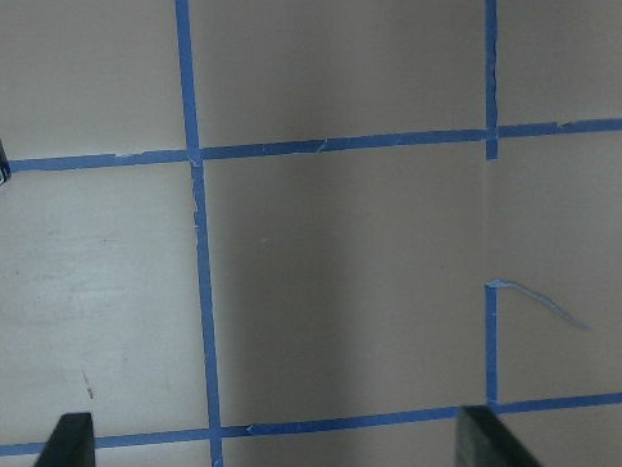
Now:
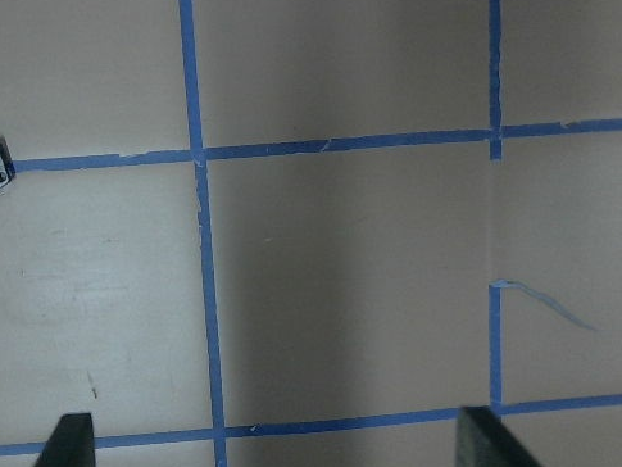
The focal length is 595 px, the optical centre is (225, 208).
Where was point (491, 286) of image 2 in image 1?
[487, 286]
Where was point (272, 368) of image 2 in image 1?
[269, 369]
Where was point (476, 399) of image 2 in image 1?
[472, 398]
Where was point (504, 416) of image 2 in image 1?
[501, 415]
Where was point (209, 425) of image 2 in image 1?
[205, 425]
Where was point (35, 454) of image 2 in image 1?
[33, 455]
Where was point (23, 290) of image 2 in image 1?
[19, 291]
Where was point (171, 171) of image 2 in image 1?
[167, 171]
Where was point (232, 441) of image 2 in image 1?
[228, 441]
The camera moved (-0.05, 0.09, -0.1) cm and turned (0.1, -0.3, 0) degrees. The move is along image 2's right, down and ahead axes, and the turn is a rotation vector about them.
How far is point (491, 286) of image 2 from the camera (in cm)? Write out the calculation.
Match in image 1: (487, 286)
Lens distortion: small
With the camera's turn undone = (487, 286) rotated by (-0.1, 0.3, 0) degrees = (491, 287)
Parallax in y = 287 - 286 = 1 px, too small to triangulate
Estimated depth: about 50.2 cm
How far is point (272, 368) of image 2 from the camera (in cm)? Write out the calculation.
Match in image 1: (269, 369)
Lens distortion: small
With the camera's turn undone = (269, 369) rotated by (-0.1, 0.3, 0) degrees = (272, 370)
Parallax in y = 370 - 368 = 2 px, too small to triangulate
Estimated depth: about 50.5 cm
